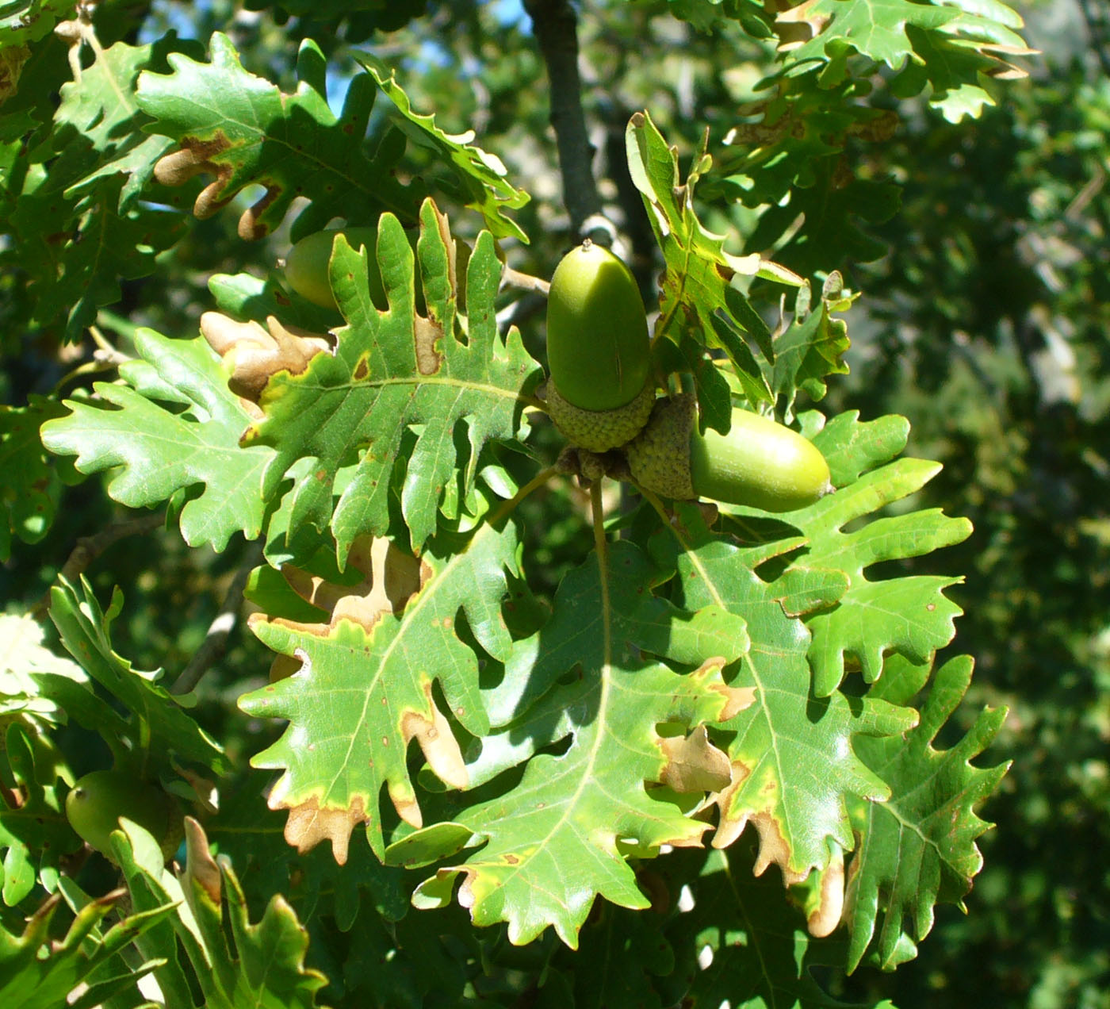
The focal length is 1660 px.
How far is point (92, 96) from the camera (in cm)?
32.4
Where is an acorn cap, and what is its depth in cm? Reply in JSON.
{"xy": [601, 420], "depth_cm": 27.4}
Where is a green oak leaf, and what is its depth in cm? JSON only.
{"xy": [599, 758], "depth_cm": 26.2}
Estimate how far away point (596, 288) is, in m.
0.256
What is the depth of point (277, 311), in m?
0.295
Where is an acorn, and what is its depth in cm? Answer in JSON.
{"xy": [596, 350], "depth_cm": 26.0}
